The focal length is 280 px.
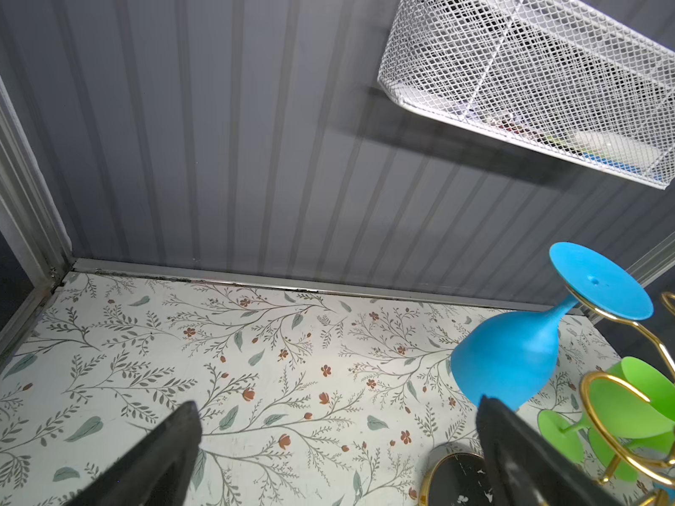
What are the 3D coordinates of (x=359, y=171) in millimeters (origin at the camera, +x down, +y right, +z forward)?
(-119, 34, 443)

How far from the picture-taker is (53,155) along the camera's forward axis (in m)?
0.377

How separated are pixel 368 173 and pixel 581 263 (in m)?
0.290

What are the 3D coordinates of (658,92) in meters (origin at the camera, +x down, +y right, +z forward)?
(-0.188, 0.401, 0.351)

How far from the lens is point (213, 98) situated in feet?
1.168

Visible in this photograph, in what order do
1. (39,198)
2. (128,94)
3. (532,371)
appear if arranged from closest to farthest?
(532,371)
(128,94)
(39,198)

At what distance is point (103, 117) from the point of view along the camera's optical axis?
1.165 ft

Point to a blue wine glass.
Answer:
(508, 354)

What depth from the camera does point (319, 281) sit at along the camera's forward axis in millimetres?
594

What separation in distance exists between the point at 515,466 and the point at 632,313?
0.211 m

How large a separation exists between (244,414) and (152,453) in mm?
338

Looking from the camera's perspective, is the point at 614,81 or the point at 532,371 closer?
the point at 532,371

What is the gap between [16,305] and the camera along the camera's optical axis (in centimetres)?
41.2

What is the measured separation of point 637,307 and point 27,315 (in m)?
0.670

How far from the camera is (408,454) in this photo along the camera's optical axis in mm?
387

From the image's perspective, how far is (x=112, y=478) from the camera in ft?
0.209

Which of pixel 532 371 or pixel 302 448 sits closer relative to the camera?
pixel 532 371

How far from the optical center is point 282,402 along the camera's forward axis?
1.276 ft
